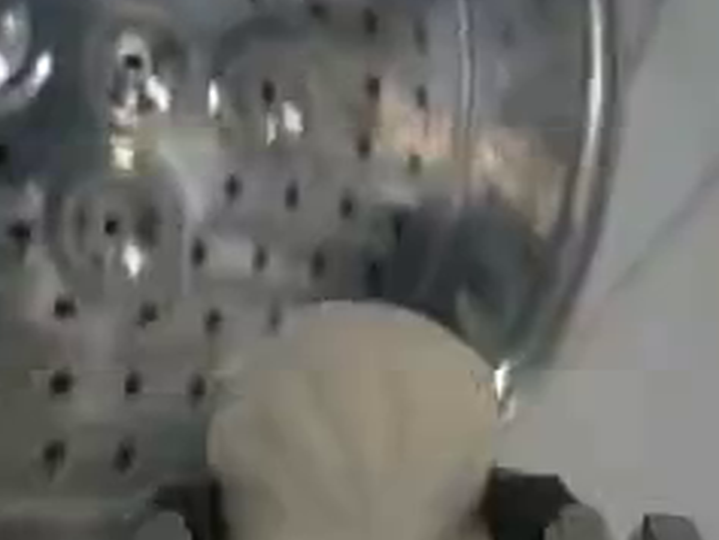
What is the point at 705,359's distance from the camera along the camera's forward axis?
0.589 meters

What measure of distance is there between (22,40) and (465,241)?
16.6 cm

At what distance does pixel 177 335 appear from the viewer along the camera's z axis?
1.081 feet

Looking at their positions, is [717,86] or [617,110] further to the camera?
[717,86]

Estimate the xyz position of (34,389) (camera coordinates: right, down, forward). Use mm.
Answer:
(-102, 38, 307)

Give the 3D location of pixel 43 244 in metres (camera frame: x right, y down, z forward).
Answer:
(-0.098, -0.008, 0.301)

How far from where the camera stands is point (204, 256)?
1.086 feet

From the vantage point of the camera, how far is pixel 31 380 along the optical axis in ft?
1.003

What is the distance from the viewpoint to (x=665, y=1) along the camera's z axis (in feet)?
2.263

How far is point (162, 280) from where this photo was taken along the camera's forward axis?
0.324 metres

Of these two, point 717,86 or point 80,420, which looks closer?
point 80,420

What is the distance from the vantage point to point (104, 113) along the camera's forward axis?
0.306 meters

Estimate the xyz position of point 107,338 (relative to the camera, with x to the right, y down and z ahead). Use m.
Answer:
(-0.082, 0.022, 0.317)

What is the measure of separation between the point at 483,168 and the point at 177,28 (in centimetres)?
12.2

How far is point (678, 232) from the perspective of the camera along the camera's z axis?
69.8 centimetres

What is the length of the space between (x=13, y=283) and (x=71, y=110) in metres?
0.056

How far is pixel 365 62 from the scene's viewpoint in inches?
14.26

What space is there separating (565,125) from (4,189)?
188mm

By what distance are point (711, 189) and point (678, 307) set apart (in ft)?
0.417

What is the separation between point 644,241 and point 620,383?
5.12 inches
